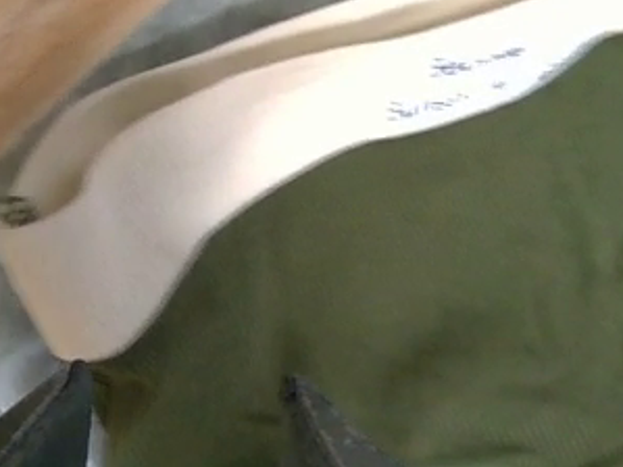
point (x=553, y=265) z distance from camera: 10 in
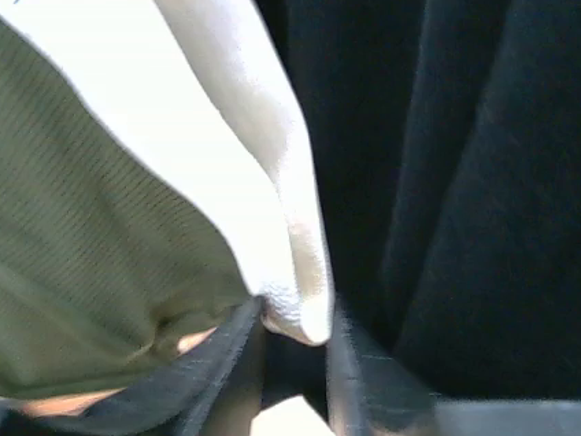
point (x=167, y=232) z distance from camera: 6 in
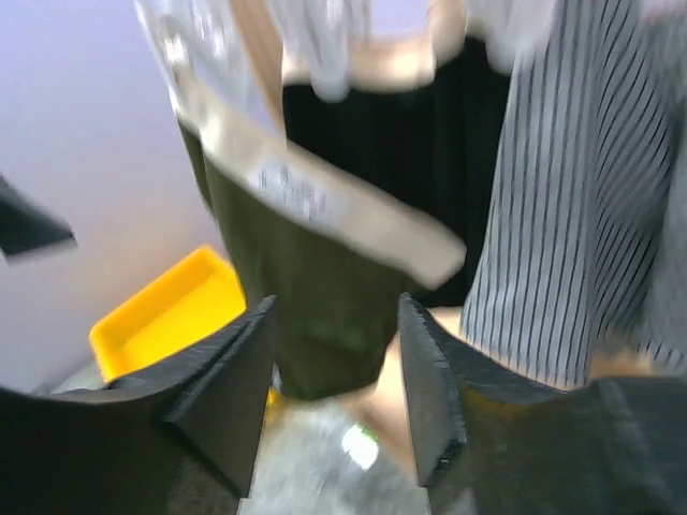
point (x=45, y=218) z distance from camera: 11 in
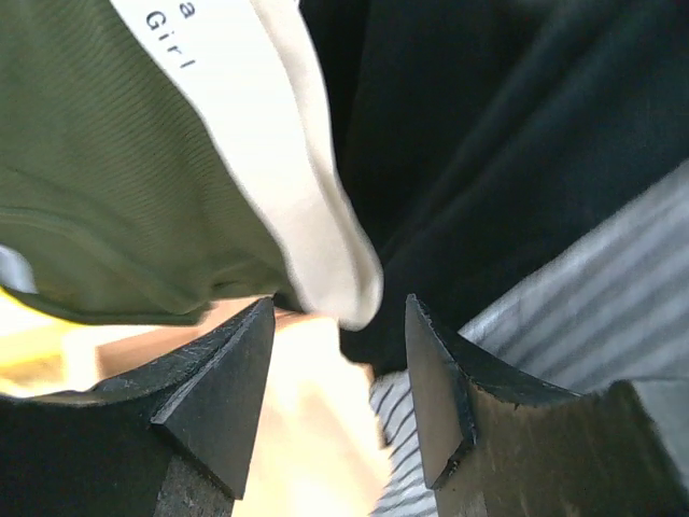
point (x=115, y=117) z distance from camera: 5 in
